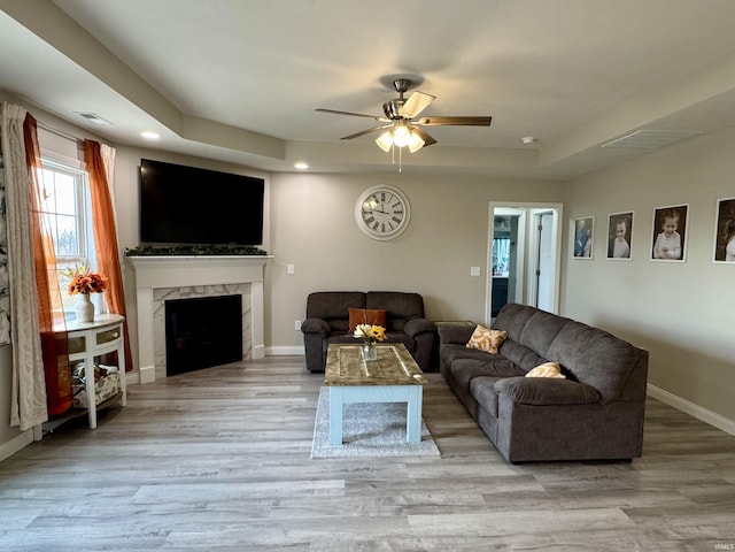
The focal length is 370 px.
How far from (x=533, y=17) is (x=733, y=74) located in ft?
4.67

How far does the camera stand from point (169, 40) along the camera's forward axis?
2.30m

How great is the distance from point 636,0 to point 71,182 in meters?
4.34

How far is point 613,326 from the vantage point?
4.30 m

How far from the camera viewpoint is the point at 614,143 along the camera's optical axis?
3471mm

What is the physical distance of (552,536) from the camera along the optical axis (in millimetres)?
1899

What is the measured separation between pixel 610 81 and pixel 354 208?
3087 mm

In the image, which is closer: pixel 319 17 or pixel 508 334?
pixel 319 17

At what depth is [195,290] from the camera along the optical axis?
175 inches

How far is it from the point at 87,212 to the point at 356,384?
3.03 m

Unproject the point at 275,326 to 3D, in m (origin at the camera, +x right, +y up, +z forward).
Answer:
(-1.27, -0.69, 5.10)

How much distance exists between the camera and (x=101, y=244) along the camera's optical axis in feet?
11.4

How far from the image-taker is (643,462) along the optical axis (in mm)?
2568

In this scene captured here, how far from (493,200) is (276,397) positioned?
12.4ft

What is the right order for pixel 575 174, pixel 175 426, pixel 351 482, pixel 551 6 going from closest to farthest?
1. pixel 551 6
2. pixel 351 482
3. pixel 175 426
4. pixel 575 174

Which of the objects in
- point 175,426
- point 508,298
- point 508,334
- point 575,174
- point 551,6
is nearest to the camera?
point 551,6

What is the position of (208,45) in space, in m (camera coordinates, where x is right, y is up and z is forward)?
(-1.01, 1.46, 2.35)

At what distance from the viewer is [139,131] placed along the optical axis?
11.2 ft

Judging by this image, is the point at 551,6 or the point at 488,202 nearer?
the point at 551,6

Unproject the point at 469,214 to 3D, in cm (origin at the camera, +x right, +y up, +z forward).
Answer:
(142, 86, 516)

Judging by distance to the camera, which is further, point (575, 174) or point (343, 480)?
point (575, 174)

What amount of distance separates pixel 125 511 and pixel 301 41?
2.91 meters

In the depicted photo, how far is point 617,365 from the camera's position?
2438mm
